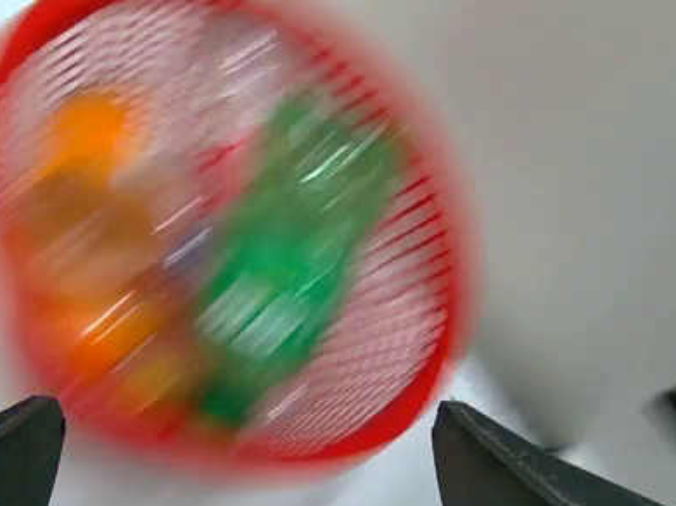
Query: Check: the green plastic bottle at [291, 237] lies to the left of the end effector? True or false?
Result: False.
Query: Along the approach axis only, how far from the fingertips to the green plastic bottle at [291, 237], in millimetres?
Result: 179
